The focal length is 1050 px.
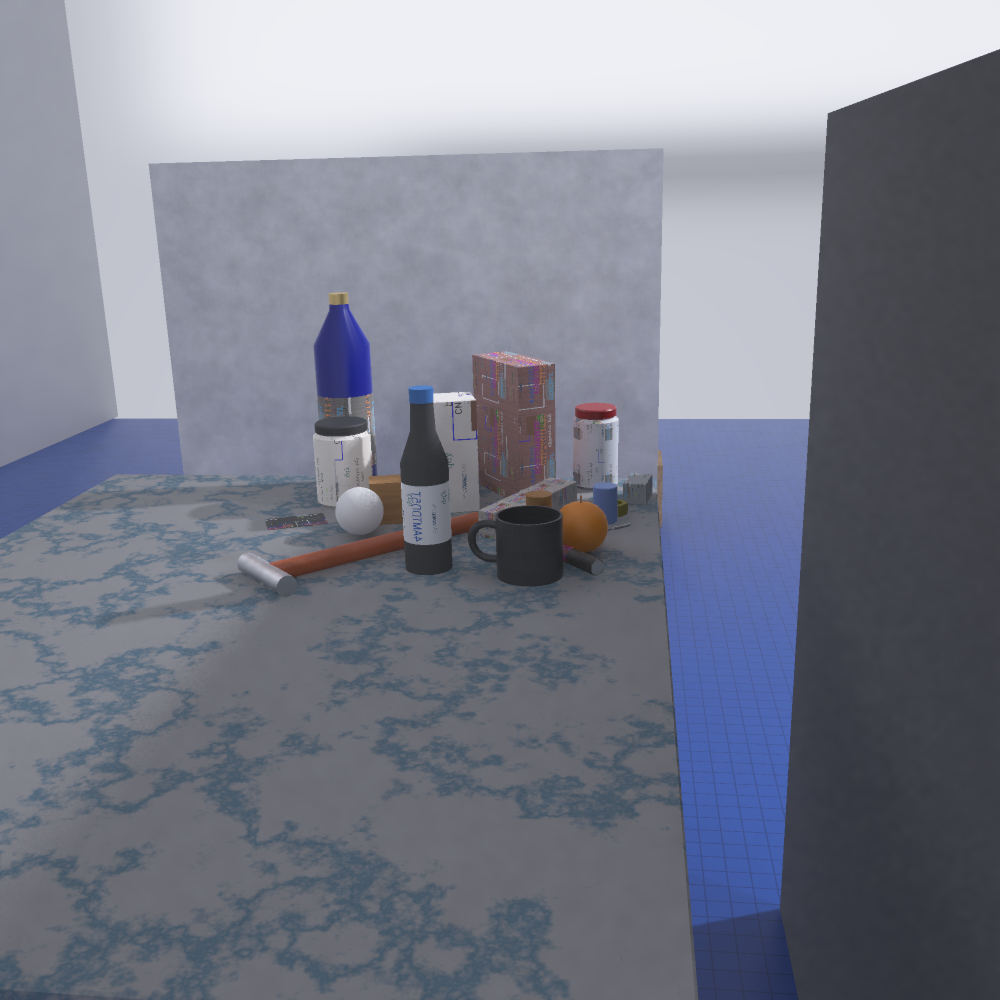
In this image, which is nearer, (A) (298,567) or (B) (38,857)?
(B) (38,857)

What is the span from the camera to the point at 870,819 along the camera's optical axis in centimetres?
122.5

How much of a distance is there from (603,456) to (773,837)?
0.991 metres

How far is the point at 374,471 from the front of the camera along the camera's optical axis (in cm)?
169.4

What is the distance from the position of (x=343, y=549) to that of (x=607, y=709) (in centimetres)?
50.0

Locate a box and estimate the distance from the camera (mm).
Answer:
(637, 488), 1572 mm

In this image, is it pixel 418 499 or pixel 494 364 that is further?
pixel 494 364

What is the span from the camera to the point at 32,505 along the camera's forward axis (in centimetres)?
461.6

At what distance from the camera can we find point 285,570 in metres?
1.293

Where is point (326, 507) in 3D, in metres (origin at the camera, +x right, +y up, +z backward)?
(-0.265, -0.011, -1.606)

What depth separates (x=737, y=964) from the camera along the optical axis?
1.796 metres

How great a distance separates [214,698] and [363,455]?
638 mm

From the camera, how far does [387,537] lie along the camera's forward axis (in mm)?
1384

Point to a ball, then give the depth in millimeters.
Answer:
(359, 511), 1435 millimeters

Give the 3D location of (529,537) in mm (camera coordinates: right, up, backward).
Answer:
(35, -44, -1248)

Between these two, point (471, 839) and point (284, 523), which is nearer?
point (471, 839)

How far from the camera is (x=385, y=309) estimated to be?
1991 mm

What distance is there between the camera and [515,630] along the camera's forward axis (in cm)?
114.1

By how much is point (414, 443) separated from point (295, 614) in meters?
0.250
